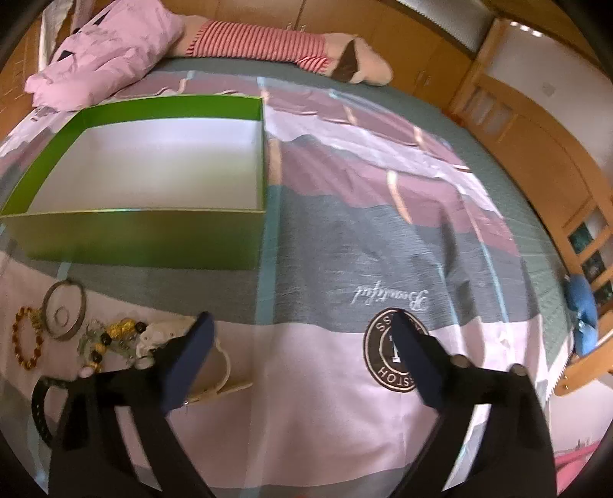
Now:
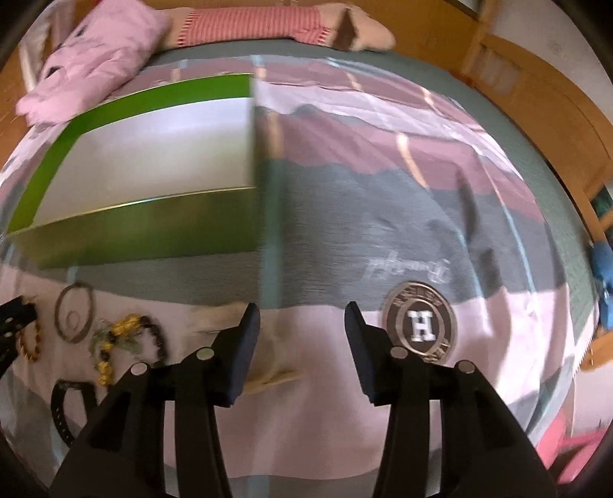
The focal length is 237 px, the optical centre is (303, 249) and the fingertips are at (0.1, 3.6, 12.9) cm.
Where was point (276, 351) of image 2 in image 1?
[267, 363]
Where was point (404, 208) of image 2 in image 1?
[389, 242]
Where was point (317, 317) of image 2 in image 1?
[306, 335]
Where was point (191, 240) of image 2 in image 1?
[191, 253]
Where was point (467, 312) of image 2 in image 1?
[444, 337]
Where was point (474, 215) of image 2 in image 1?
[454, 251]
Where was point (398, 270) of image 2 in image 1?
[381, 298]
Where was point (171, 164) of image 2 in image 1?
[173, 177]
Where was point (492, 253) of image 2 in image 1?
[469, 286]
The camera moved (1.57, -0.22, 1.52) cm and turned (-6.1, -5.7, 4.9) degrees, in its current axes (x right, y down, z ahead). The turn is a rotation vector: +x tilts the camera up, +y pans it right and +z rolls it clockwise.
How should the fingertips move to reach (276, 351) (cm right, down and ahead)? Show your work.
Match in image 1: (267, 363)
Lens distortion: small
Corrected for the turn = (267, 363) rotated by (6.1, 5.7, -4.9) degrees = (300, 334)
Shift in x = 300 - 276 = 24 px
Pixels from centre = 300 - 303 = -3 px
Depth = (focal length * move right - pixels from centre * move ahead) / shift = (237 * 1.57 - (-3) * 1.52) / 24 = (372.09 - (-4.56)) / 24 = 376.65 / 24 = 15.7 cm
Right of the camera: about -1.9 cm
Down from the camera: about 7.2 cm
Offset = (right, down, depth) - fingertips = (-1.9, 7.2, 15.7) - (0.1, 3.6, 12.9) = (-2.0, 3.6, 2.8) cm
If I closed now, would that point be between the fingertips? no
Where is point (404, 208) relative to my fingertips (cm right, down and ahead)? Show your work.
Match in image 1: (389, 242)
Lens distortion: too large to triangulate
Depth: about 23.2 cm
Right of the camera: about 10.7 cm
Down from the camera: about -4.3 cm
Offset = (right, down, depth) - fingertips = (10.7, -4.3, 23.2) - (0.1, 3.6, 12.9) = (10.6, -7.9, 10.3) cm
If I closed now, would that point be between the fingertips? no
